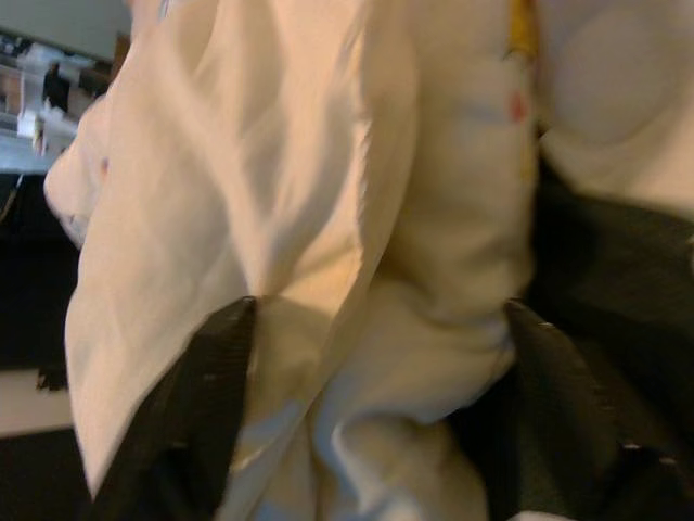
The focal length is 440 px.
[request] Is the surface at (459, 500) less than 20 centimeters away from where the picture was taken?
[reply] yep
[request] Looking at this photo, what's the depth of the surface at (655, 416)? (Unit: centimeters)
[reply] 7.4 centimeters
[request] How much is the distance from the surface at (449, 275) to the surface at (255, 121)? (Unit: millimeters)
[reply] 60 millimeters
